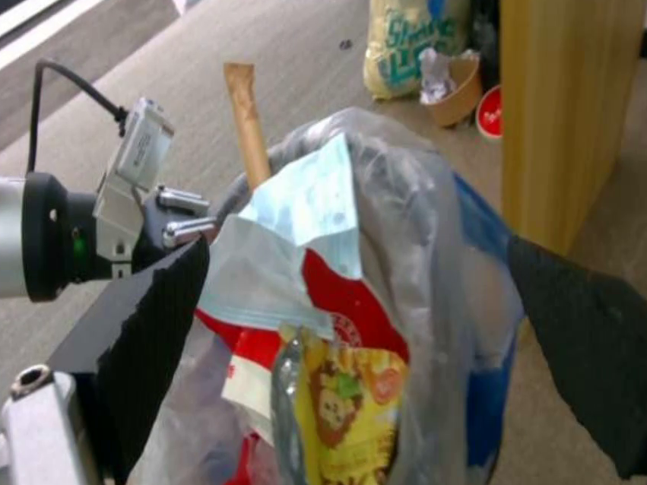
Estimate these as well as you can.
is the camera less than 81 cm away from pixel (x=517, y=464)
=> Yep.
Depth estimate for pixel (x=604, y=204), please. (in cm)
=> 64.0
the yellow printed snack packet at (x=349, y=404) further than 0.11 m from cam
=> Yep.
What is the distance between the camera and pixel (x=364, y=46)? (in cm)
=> 135.9
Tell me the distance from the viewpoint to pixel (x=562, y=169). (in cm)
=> 47.1
